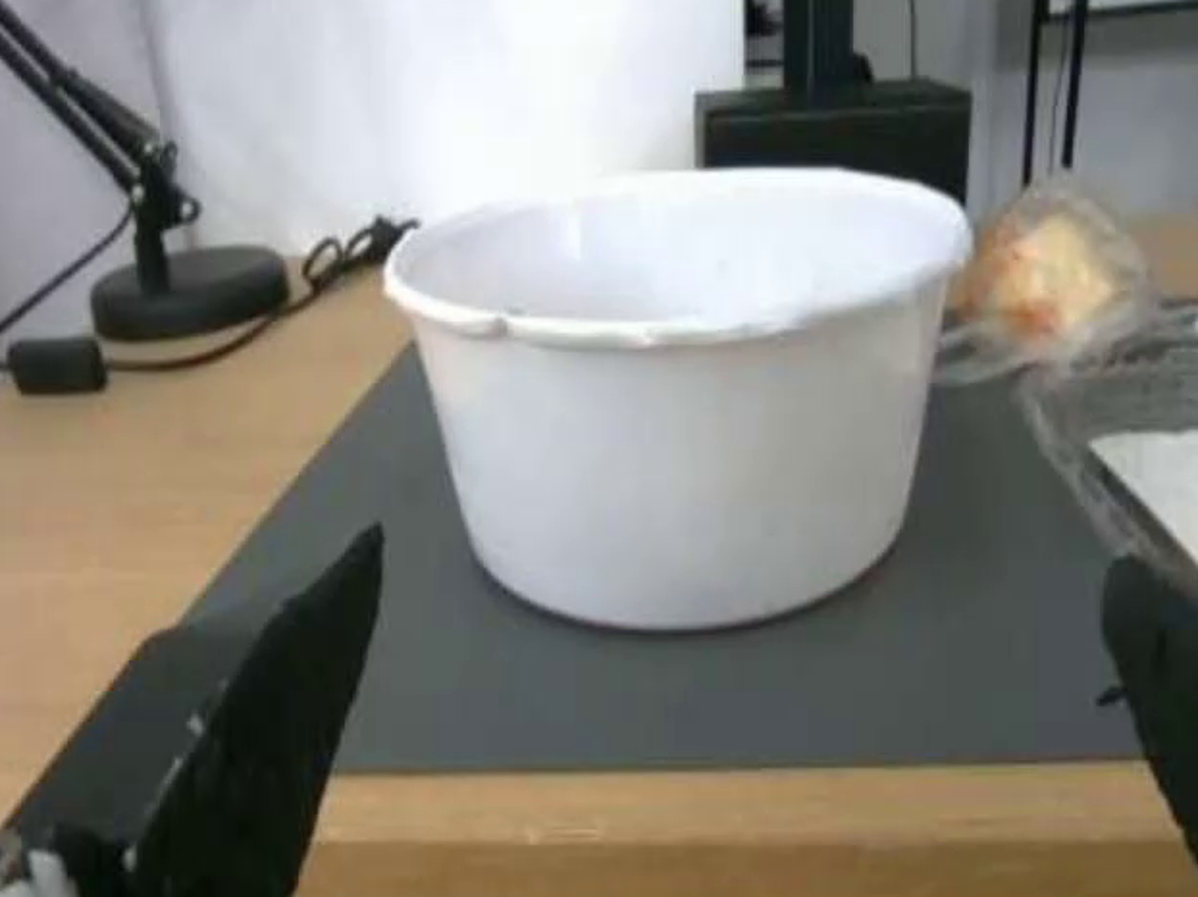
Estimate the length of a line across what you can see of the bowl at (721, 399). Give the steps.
True span: about 18.8 cm
Edge pixels: (432, 405), (927, 395)
Span in pixels = sqrt((927 - 432)^2 + (405 - 395)^2) = 495 px
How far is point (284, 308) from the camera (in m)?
0.72
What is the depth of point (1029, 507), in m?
0.40
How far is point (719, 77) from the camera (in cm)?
82.4
